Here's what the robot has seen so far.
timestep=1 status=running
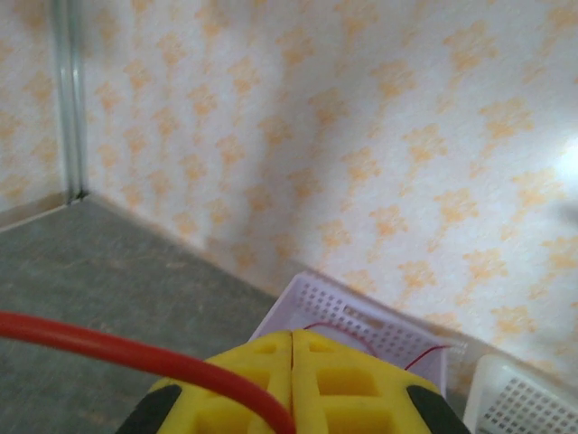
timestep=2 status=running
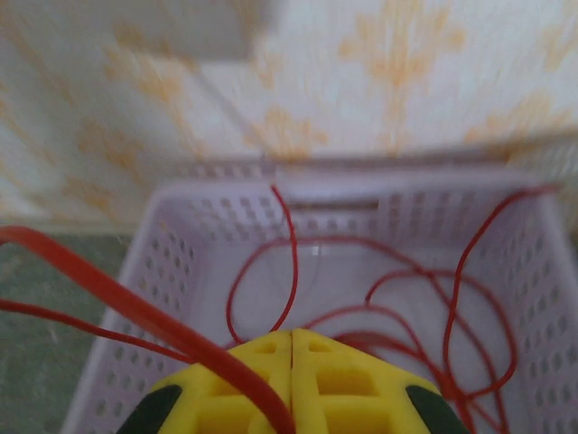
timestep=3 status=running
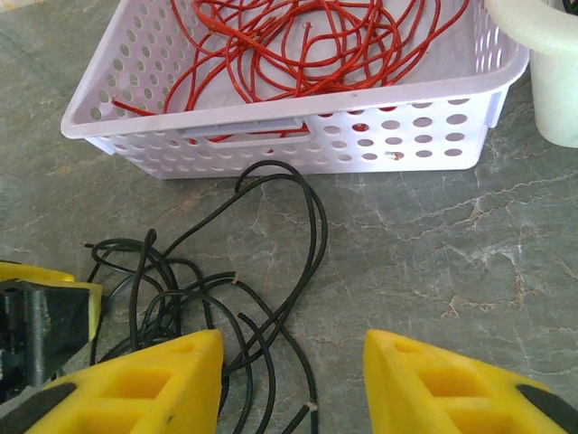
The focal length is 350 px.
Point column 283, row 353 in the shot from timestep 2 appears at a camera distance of 0.076m.
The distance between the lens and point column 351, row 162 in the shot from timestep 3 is 0.213m.
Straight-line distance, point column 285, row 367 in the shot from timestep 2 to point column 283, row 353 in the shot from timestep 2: 0.006m.
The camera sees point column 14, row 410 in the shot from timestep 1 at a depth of 0.395m.
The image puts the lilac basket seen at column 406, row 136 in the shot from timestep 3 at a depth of 0.176m.
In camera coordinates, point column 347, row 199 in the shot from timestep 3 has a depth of 0.225m.
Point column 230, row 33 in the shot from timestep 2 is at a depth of 0.180m.
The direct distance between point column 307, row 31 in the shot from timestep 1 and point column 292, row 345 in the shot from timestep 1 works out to 0.482m.
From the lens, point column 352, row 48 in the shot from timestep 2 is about 0.177m away.
